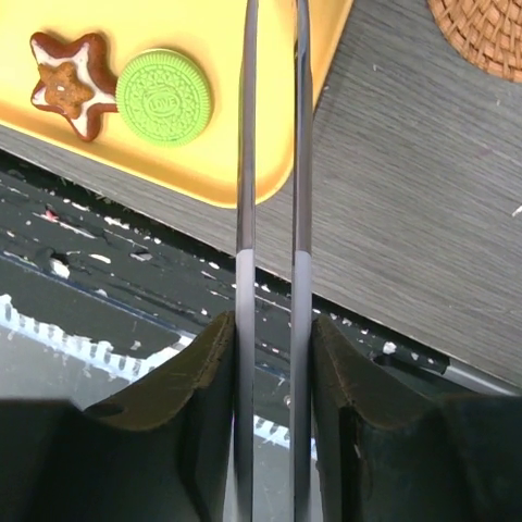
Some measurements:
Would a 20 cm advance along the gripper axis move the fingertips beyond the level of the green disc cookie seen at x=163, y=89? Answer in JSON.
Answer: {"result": true}
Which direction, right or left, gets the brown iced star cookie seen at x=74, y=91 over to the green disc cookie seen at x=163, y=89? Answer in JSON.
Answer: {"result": "right"}
